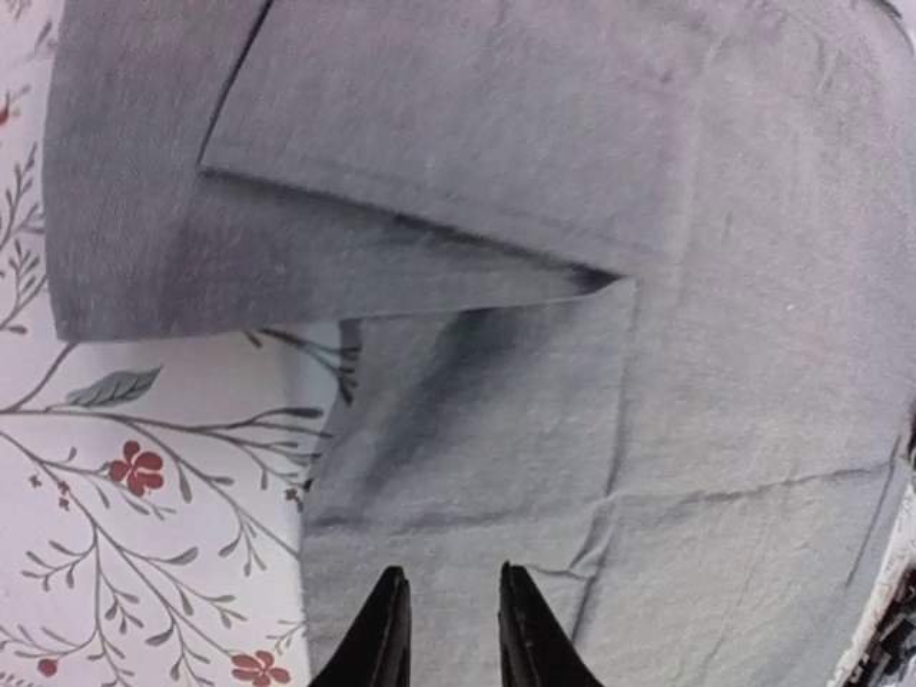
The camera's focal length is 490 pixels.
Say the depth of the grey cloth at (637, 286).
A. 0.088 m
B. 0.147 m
B

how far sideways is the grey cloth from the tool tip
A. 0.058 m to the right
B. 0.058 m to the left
A

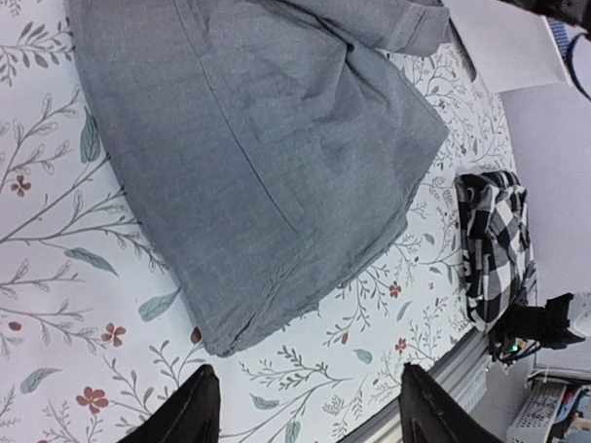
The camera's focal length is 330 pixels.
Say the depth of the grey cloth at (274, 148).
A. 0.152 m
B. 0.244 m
B

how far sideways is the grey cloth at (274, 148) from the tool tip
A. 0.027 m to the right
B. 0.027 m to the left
B

